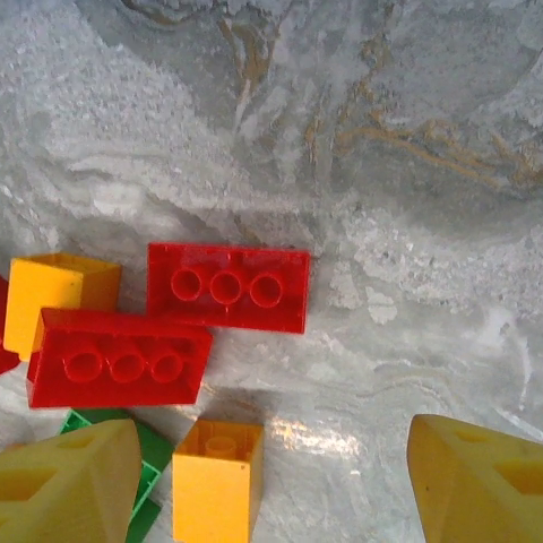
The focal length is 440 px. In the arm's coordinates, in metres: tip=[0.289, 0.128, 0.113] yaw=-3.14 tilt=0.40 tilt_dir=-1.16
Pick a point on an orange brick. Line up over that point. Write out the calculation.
Orange brick: pixel (59, 300)
Going straight down, the gripper lands at: (310, 335)
Gap right in the image ≈ -0.096 m
Gap up in the image ≈ 0.019 m
Image right, in the arm's axes = (cos(yaw), sin(yaw)) = (cos(-3.14), sin(-3.14)) = (-1.000, -0.002)
Image up, in the arm's axes = (-sin(yaw), cos(yaw)) = (0.002, -1.000)
Move = gap right × image right + gap up × image up = -0.096 × (-1.000, -0.002) + 0.019 × (0.002, -1.000) = (0.096, -0.019) m
New position = tip + move = (0.289, 0.128) + (0.096, -0.019) = (0.385, 0.109) m
Length of the move = √(0.096² + (-0.019)²) = 0.098 m
Lined up already (within 0.02 m)? 0.098 ≥ 0.02, so no
